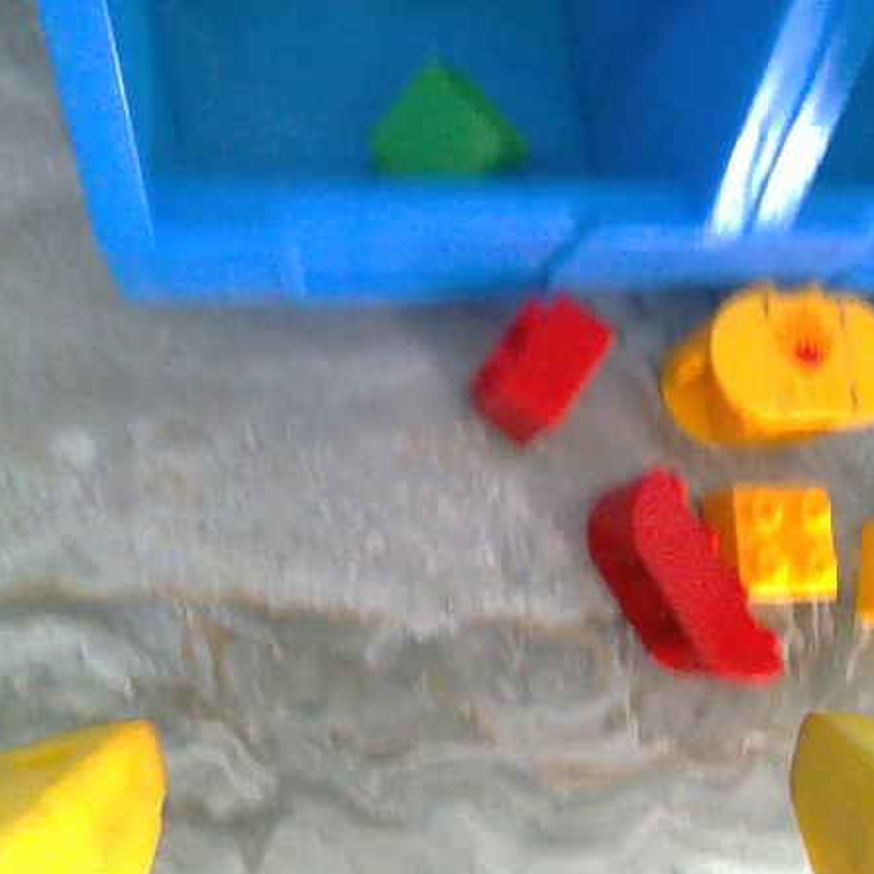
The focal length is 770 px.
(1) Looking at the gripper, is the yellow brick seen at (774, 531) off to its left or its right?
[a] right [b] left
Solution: a
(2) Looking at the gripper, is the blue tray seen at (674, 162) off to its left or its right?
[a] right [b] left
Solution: a
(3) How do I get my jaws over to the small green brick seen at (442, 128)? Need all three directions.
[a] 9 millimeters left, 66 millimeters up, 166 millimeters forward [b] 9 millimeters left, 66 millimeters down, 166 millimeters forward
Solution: a
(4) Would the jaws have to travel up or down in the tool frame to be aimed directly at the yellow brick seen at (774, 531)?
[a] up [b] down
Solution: b
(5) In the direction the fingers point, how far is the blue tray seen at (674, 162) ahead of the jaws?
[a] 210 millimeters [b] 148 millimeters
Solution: b
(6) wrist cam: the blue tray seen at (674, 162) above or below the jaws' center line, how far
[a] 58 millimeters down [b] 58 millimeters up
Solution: b
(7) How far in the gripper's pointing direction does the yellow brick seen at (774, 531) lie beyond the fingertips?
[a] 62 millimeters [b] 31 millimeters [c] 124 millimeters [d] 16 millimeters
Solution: c
